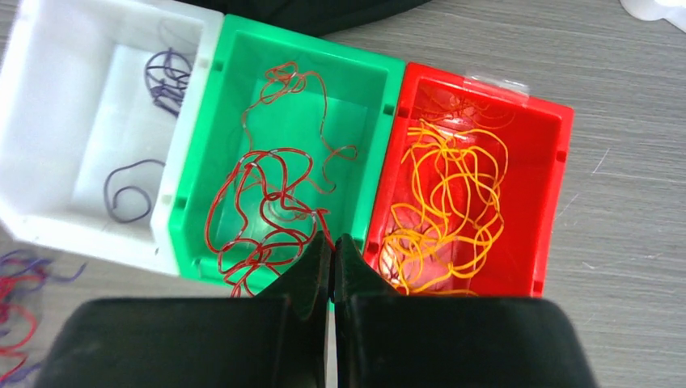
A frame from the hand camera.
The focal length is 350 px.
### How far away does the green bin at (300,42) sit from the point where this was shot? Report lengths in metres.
0.223 m

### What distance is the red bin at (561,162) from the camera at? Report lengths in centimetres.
23.3 cm

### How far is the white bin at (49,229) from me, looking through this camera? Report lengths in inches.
9.6 in

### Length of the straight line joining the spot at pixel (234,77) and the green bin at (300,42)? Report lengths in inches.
2.0 in

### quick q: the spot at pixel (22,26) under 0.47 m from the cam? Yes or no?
yes

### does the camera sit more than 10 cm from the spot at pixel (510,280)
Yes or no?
yes

